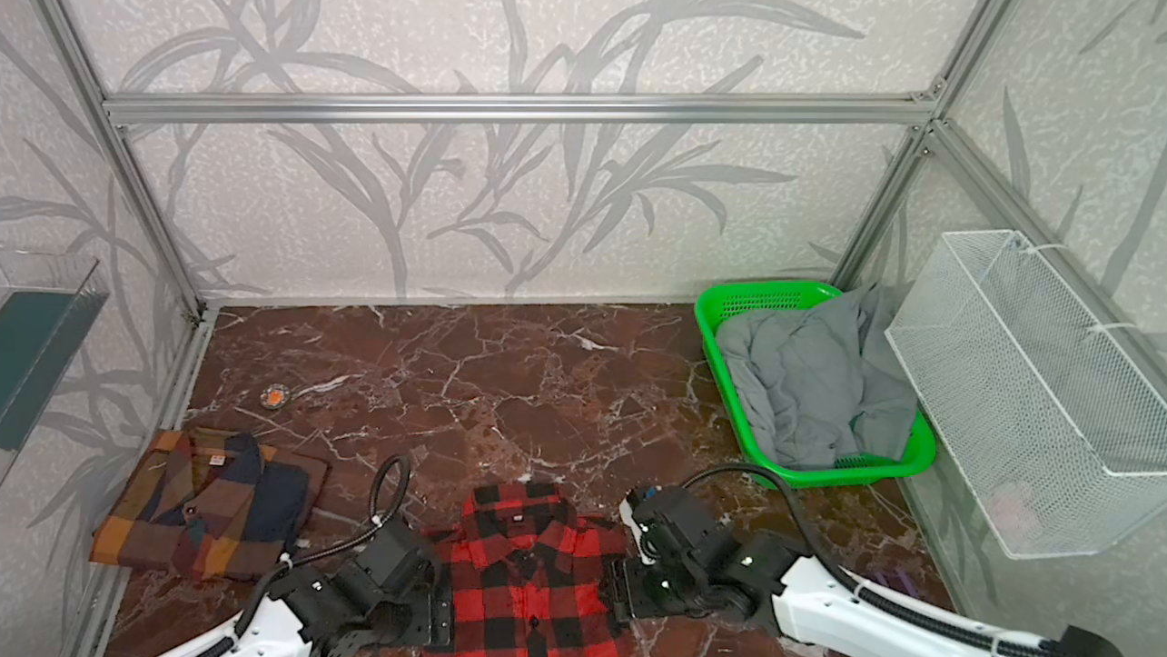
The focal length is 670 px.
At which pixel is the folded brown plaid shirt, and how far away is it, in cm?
(192, 465), 96.9 cm
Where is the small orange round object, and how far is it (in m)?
(272, 396), 1.102 m
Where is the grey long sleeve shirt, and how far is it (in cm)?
(824, 383), 109.7 cm
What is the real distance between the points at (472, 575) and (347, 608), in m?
0.303
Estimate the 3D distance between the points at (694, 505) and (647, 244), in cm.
64.5
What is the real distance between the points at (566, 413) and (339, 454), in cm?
37.1
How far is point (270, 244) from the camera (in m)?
1.192
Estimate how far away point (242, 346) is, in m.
1.189
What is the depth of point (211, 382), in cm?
114.2
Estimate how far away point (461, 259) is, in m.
1.223
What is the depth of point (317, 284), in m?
1.269
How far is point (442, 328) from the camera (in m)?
1.219
